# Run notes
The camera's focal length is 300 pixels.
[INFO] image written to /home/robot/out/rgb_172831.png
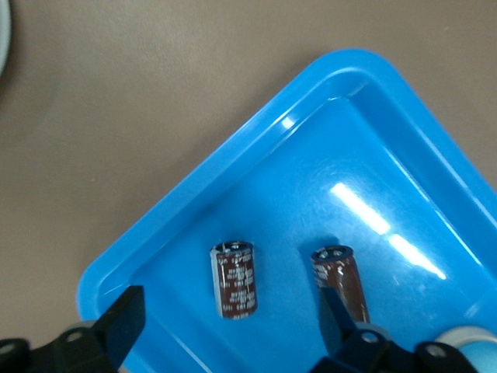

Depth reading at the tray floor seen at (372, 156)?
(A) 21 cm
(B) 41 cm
(A) 21 cm
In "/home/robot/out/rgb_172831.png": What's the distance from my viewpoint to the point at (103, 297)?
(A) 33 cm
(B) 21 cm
(B) 21 cm
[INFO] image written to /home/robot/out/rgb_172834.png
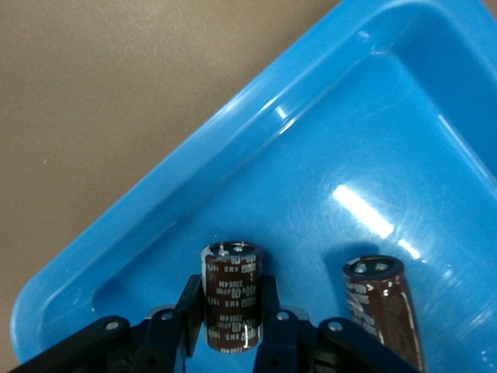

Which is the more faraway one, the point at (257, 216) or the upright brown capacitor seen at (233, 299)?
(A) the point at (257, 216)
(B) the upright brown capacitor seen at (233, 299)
(A) the point at (257, 216)
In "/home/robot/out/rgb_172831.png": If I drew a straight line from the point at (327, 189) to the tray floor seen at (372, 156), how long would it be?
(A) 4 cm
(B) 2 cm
(A) 4 cm
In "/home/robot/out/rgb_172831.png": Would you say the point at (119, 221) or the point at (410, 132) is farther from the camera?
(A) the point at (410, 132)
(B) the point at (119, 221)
(B) the point at (119, 221)
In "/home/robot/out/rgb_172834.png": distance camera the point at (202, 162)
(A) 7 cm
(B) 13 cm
(B) 13 cm
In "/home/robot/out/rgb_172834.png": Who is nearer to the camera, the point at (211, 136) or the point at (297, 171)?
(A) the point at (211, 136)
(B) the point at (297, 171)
(A) the point at (211, 136)
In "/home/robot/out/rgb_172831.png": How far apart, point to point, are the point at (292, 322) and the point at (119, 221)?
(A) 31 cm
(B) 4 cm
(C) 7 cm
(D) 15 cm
(D) 15 cm
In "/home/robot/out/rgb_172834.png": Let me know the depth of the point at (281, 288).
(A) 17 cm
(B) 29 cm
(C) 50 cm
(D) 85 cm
(A) 17 cm
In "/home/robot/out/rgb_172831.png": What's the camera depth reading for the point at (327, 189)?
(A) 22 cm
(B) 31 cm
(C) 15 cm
(A) 22 cm
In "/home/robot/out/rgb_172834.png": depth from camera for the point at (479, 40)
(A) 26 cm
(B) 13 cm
(B) 13 cm
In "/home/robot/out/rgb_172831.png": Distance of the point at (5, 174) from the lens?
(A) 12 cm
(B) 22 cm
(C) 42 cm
(B) 22 cm
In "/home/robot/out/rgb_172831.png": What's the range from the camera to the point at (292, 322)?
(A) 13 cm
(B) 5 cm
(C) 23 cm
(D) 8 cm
(C) 23 cm
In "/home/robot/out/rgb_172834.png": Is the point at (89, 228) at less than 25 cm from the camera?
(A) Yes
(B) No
(A) Yes
